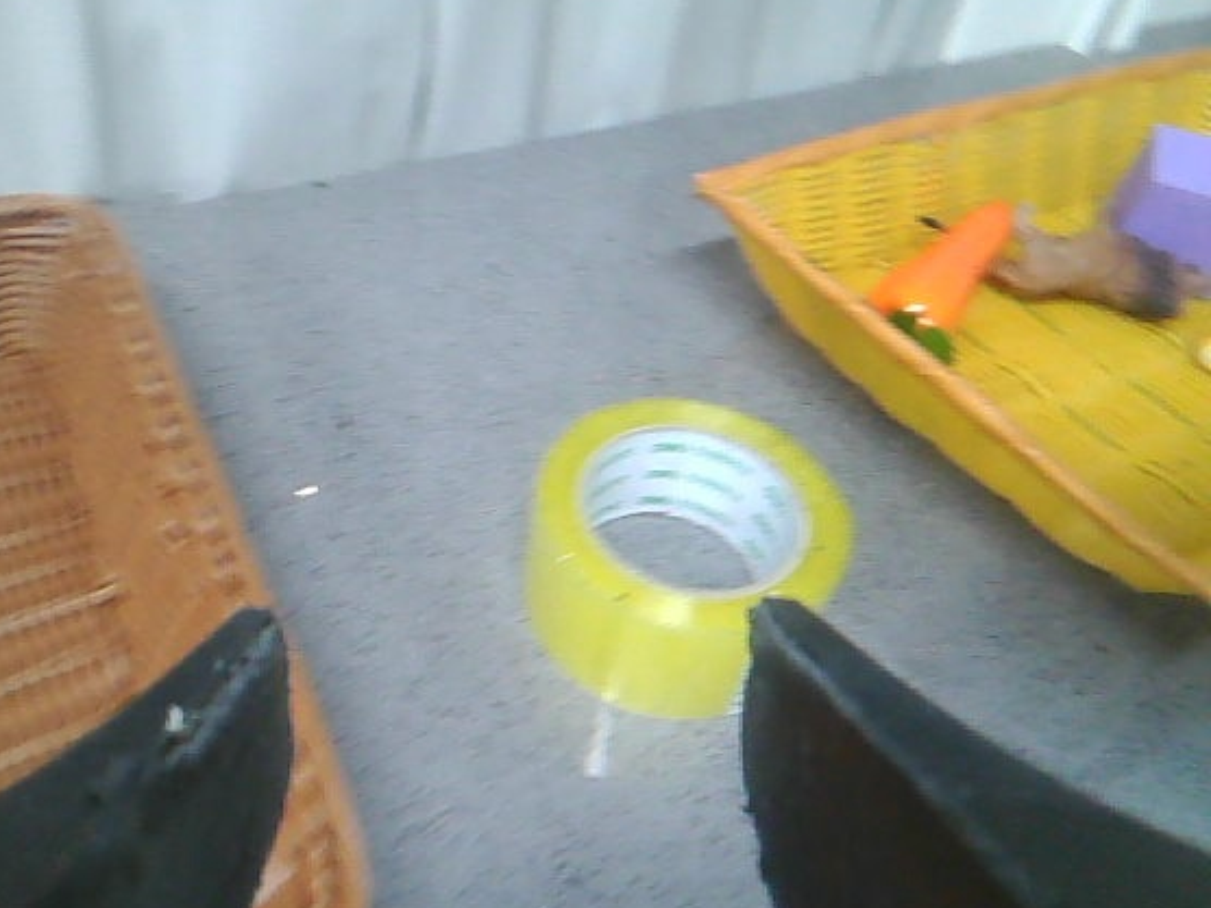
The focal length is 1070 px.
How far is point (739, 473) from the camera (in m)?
0.41
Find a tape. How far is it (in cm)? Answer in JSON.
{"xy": [656, 647], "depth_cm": 34.5}
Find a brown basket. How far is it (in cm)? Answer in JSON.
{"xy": [31, 545], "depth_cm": 37.6}
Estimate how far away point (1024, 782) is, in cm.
7.7
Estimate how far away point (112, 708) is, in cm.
33.4
